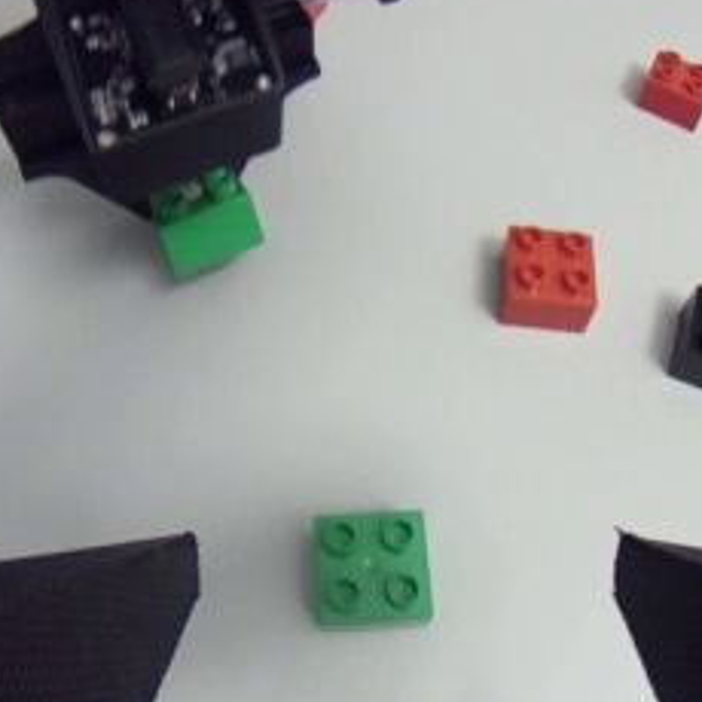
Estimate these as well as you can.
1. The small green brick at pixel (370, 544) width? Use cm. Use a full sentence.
The physical width of the small green brick at pixel (370, 544) comes out to 3.0cm.
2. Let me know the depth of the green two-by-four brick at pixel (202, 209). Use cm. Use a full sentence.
Looking through the camera, the green two-by-four brick at pixel (202, 209) is about 20.6cm away.
